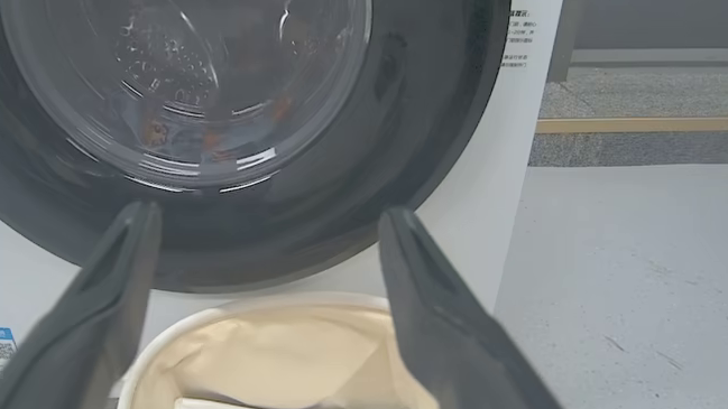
Is pixel (70, 160) nearer to the point the photo was taken from than pixel (365, 341)?
Options: Yes | No
Answer:
Yes
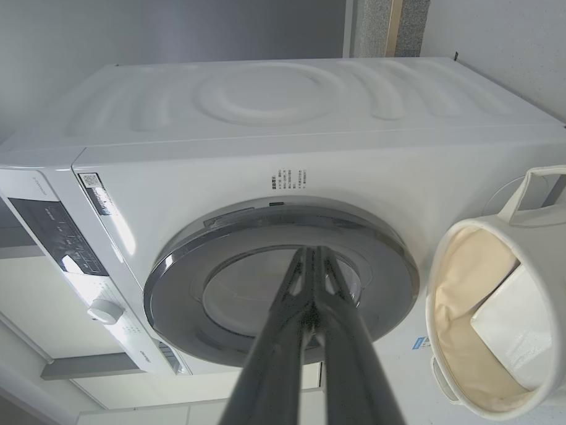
Is pixel (200, 154) nearer to the point the photo was taken from than pixel (431, 84)?
Options: No | Yes
Answer:
Yes
